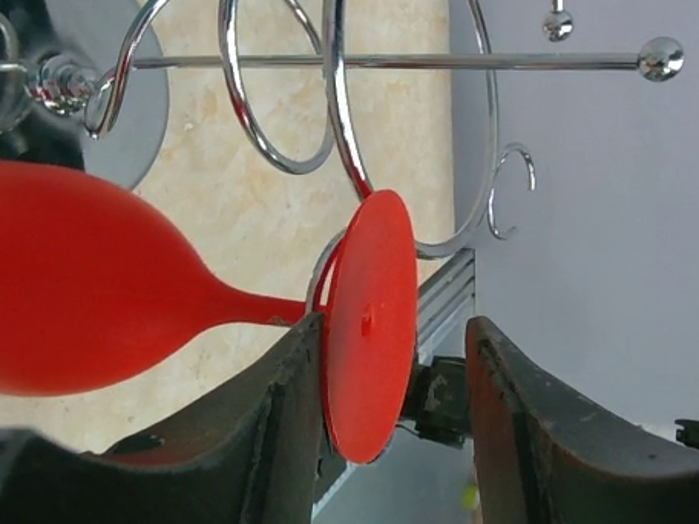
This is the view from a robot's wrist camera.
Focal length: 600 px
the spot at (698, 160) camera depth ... 27.4 inches
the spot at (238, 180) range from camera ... 18.4 inches
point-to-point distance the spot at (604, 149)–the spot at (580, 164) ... 1.5 inches
